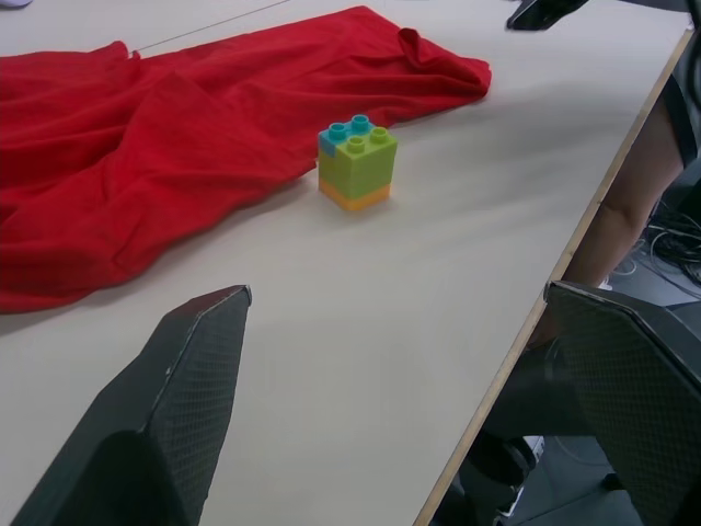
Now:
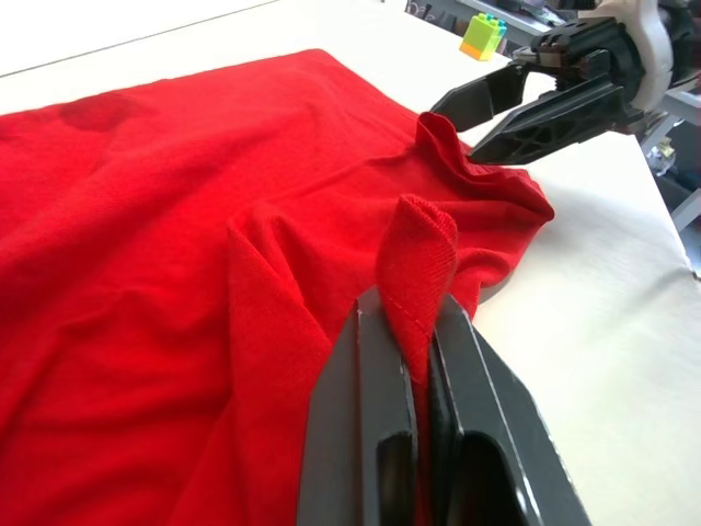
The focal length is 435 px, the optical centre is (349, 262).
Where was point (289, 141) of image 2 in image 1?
[325, 60]
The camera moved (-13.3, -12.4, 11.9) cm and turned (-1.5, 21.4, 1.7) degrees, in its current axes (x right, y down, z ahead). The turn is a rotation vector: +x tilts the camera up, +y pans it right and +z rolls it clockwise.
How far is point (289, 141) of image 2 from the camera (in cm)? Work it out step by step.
In image 1: (325, 60)
Lens distortion: small
Corrected for the turn = (325, 60) rotated by (1.5, -21.4, -1.7) degrees = (141, 28)
Shift in x = 141 - 289 = -148 px
Pixels from centre = 141 - 349 = -208 px
Depth = (focal length * move right - pixels from centre * move ahead) / shift = (435 * (-13.3) - (-208) * 11.9) / (-148) = (-5785.5 - (-2475.2)) / (-148) = -3310.3 / (-148) = 22.4 cm
